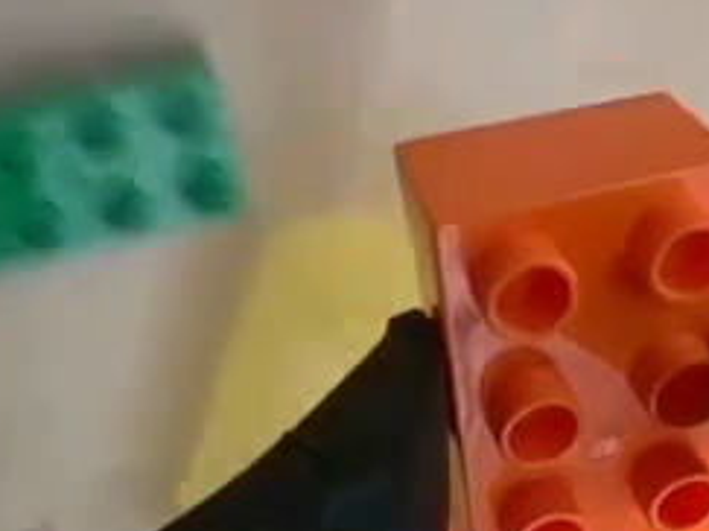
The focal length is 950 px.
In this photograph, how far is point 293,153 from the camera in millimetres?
221

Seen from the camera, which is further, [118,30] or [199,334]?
[199,334]

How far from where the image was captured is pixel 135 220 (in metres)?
0.20

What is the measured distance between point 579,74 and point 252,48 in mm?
80

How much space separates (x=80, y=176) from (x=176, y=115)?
0.071ft

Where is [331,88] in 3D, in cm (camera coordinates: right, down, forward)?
(-0.5, -4.0, 21.7)

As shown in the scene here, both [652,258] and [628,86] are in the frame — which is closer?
[652,258]

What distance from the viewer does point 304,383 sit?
0.25 metres

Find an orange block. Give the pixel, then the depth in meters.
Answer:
[579,366], 0.093 meters

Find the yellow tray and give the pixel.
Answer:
(316,345)

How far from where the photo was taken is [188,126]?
193mm

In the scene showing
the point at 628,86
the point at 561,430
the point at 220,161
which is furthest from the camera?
the point at 628,86

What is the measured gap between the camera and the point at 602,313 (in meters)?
0.09

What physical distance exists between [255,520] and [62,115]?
13.9 centimetres

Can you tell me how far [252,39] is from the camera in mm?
208

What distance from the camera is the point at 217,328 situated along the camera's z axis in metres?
0.24

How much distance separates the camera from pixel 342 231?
233 millimetres

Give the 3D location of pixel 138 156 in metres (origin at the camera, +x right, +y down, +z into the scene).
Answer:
(-0.042, -0.022, 0.193)
